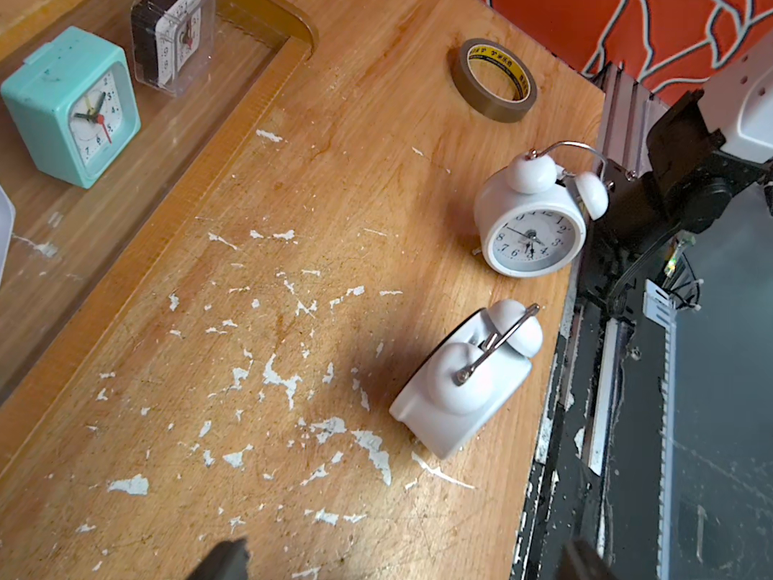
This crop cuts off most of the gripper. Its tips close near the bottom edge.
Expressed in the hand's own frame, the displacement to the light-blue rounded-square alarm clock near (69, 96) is 16.8 cm to the left, 5.8 cm up and 20.1 cm forward.
